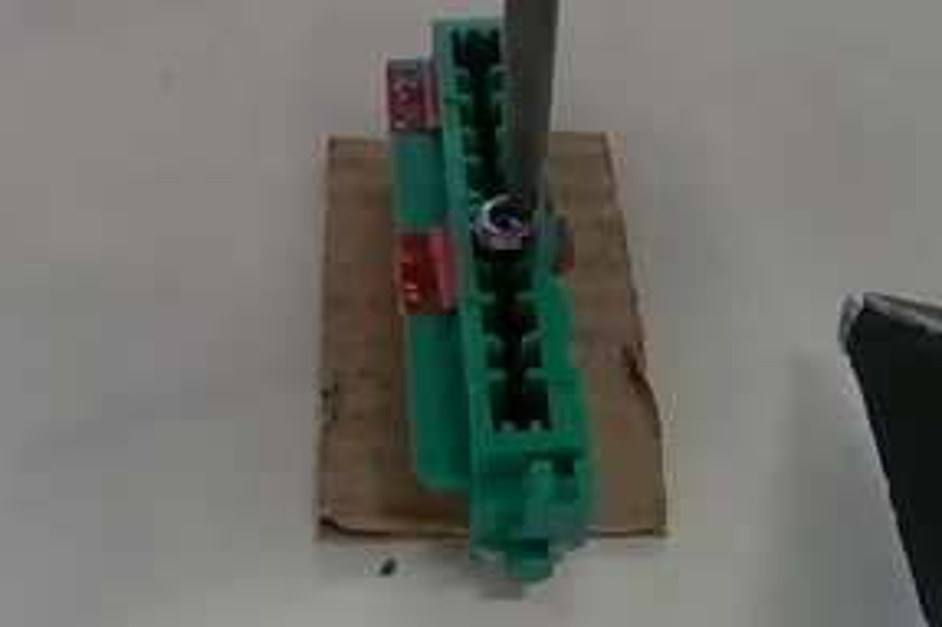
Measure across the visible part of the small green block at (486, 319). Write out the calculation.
Actual span ≈ 4.6 cm
Edges: (453, 20), (515, 578)
Span in the image = √((515 − 453)² + (578 − 20)²) = 561 px
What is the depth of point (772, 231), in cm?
11.3
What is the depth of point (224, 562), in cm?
10.0
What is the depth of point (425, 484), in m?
0.096
